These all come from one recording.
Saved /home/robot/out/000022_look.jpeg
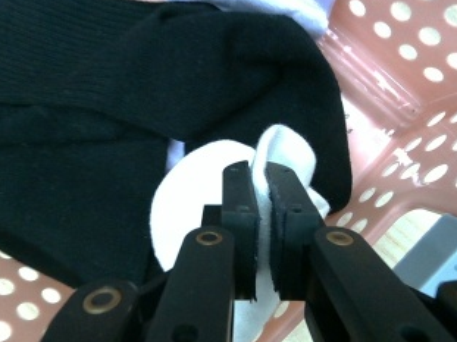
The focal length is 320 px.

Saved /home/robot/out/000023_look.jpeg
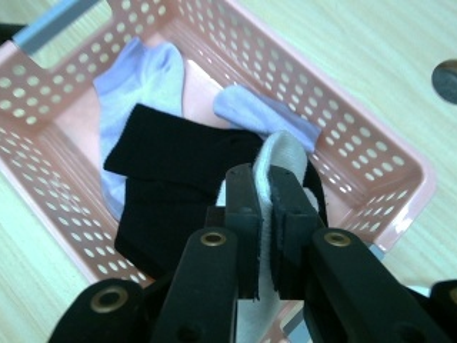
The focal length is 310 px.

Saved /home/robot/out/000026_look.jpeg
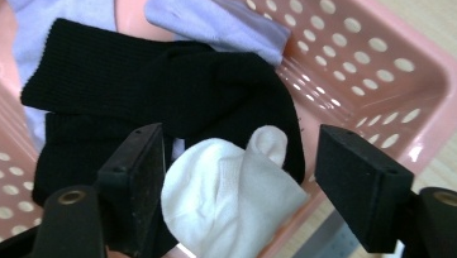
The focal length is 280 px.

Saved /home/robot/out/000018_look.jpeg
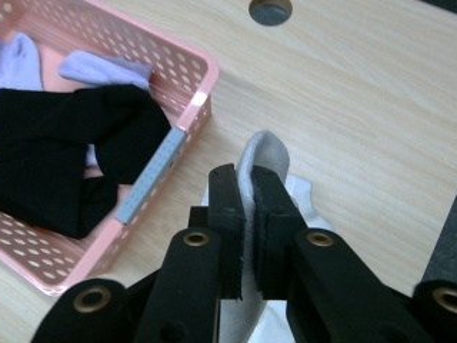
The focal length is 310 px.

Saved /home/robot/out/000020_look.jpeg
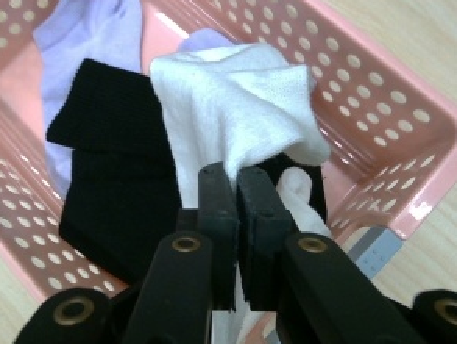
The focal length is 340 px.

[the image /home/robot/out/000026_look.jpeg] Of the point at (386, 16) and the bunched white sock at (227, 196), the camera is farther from the bunched white sock at (227, 196).
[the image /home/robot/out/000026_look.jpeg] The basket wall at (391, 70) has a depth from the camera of 14 cm.
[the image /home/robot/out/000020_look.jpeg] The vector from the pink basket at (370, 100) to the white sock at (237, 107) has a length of 12 cm.
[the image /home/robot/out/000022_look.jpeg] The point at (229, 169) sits 11 cm from the camera.
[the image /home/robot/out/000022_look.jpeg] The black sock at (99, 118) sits 14 cm from the camera.
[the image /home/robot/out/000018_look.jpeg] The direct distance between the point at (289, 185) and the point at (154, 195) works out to 12 cm.
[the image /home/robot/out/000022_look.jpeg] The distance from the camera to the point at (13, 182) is 14 cm.
